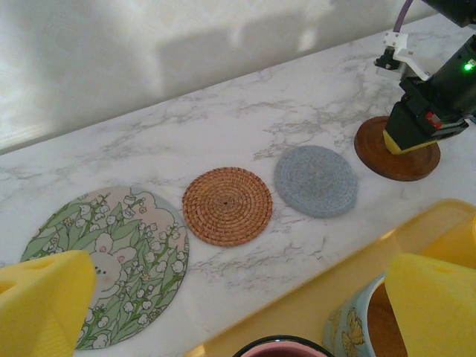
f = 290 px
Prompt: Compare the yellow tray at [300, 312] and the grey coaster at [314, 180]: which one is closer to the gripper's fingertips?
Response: the yellow tray

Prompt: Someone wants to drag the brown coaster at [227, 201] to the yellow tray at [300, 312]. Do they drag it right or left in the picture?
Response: right

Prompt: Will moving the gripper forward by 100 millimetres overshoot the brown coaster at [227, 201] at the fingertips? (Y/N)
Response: N

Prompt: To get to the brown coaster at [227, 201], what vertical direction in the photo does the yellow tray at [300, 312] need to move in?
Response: up

